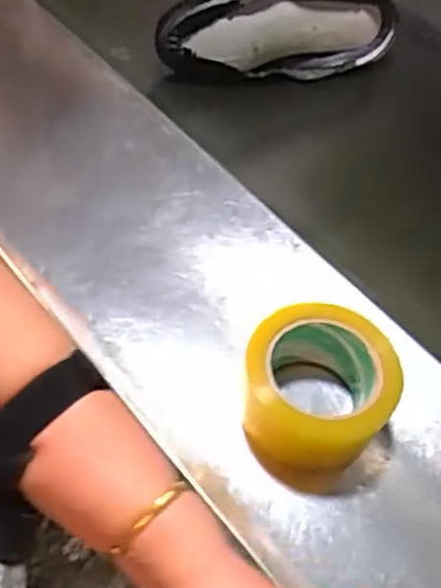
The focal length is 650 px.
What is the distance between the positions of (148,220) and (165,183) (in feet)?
0.145

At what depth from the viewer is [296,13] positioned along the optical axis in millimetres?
774

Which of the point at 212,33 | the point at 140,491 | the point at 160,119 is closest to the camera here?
the point at 140,491

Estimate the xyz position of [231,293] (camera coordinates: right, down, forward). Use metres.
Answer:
(0.009, 0.001, 0.569)

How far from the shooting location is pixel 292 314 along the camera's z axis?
1.602 ft

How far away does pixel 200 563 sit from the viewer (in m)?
0.287

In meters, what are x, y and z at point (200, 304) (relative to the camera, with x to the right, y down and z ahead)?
(-0.018, 0.010, 0.562)

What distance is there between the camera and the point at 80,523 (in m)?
0.302

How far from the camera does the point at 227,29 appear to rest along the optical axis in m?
0.753

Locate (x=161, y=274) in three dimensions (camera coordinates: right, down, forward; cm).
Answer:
(-5.3, -1.7, 58.2)

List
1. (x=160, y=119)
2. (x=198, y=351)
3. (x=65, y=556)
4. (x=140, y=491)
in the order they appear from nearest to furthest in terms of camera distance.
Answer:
(x=140, y=491) → (x=65, y=556) → (x=198, y=351) → (x=160, y=119)

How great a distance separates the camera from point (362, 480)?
48.3cm

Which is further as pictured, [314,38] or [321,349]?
[314,38]

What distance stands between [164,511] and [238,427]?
0.654 feet

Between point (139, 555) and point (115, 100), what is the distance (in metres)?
0.523

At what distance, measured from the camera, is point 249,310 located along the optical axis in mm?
560

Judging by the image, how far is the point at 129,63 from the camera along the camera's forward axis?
2.705 ft

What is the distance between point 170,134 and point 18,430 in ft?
1.419

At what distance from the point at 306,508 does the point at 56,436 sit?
0.236 meters

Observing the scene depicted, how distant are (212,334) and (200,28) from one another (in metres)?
0.392

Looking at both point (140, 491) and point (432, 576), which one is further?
point (432, 576)

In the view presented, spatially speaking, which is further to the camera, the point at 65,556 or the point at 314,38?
the point at 314,38

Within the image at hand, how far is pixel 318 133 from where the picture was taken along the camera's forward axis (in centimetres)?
84.1
